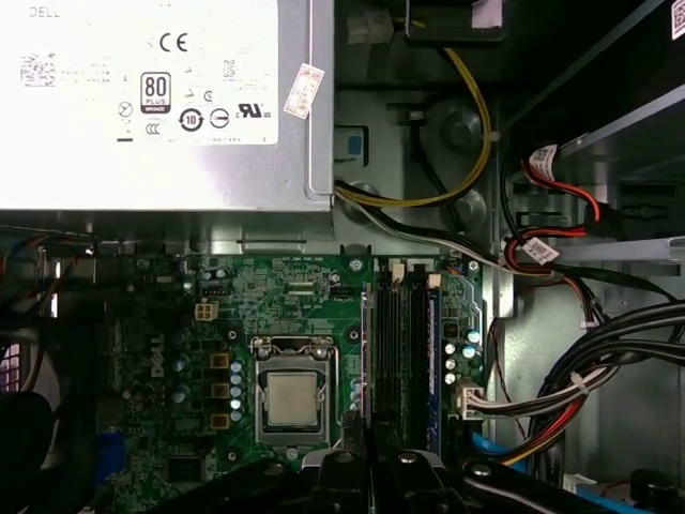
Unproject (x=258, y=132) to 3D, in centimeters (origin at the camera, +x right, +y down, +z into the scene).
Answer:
(-2.4, -3.7, 12.1)

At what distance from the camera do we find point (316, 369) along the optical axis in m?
0.256

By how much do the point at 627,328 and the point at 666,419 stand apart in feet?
0.454

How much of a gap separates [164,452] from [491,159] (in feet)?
0.906

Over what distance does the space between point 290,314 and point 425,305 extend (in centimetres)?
8.2

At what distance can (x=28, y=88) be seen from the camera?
0.120 m

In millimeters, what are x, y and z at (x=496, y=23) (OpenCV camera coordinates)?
(46, -71, 125)

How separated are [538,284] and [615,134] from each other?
129mm

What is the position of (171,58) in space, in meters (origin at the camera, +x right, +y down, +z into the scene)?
(-0.049, -0.059, 0.121)

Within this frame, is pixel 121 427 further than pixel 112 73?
Yes

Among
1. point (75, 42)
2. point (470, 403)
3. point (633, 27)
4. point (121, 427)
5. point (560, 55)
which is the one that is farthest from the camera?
point (121, 427)

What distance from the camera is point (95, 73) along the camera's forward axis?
0.396 ft

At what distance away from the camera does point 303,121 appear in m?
0.122

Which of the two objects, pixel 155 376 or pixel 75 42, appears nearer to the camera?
pixel 75 42

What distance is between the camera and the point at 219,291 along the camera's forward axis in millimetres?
258

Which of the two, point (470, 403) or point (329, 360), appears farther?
point (329, 360)

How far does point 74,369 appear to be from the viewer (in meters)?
0.201

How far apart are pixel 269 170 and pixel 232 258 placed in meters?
0.149

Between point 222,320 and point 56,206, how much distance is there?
15.0cm

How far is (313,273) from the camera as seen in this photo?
262 millimetres

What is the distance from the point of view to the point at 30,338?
0.570ft

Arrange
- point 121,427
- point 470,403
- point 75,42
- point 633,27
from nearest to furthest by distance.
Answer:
1. point 75,42
2. point 633,27
3. point 470,403
4. point 121,427

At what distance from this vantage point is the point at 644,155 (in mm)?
200
